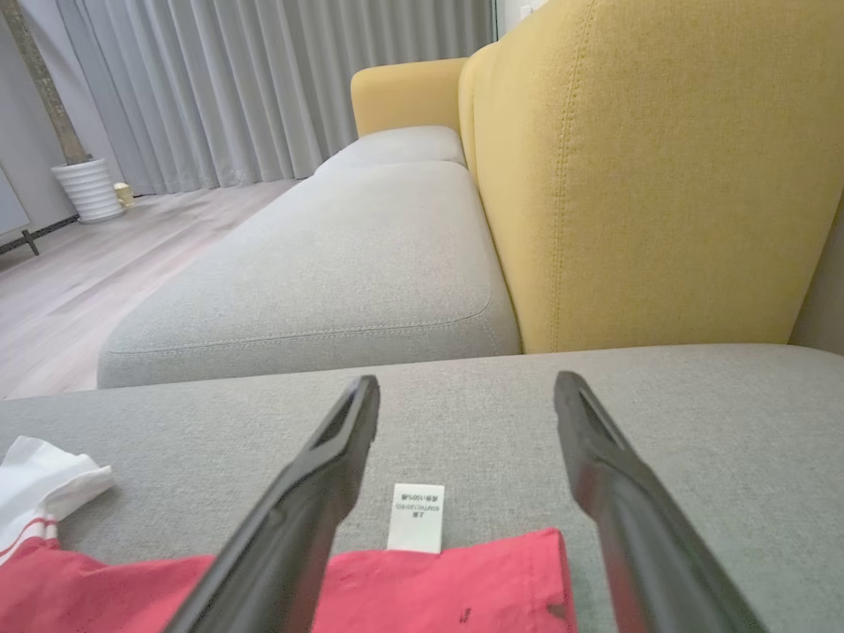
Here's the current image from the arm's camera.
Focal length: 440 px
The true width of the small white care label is 2.6cm.
